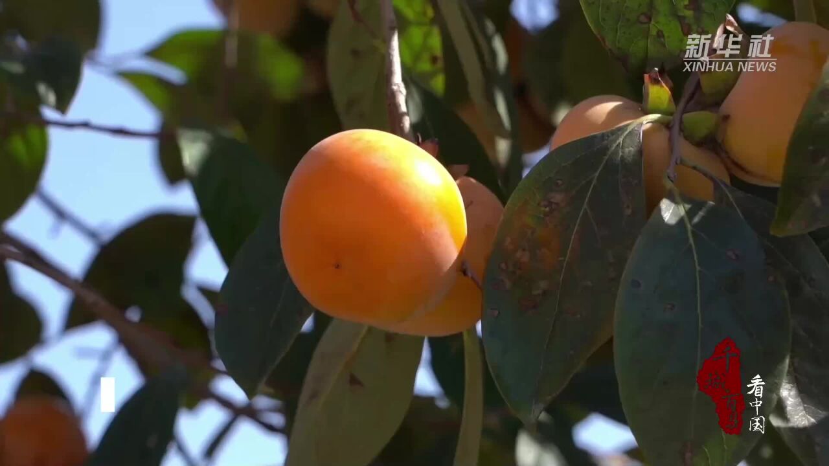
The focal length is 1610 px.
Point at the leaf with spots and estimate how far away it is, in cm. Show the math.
Position in the image: (562, 265)
Endpoints: (512, 409), (616, 127)
Span in pixels = √((616 - 512)² + (409 - 127)²) = 301 px
Physical span ≈ 11.4 cm
Depth = focal length · physical span / span in pixels = 1610 · 11.4 / 301 = 61.0 cm
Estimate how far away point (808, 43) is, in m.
0.629
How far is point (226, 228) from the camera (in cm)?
85.9
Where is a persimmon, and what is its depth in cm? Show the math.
Position in the image: (372, 227)
Endpoints: (337, 134), (405, 318)
Span in pixels = √((405 - 337)² + (318 - 134)²) = 196 px
Physical span ≈ 7.3 cm
Depth = focal length · physical span / span in pixels = 1610 · 7.3 / 196 = 60.0 cm
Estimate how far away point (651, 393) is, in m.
0.564
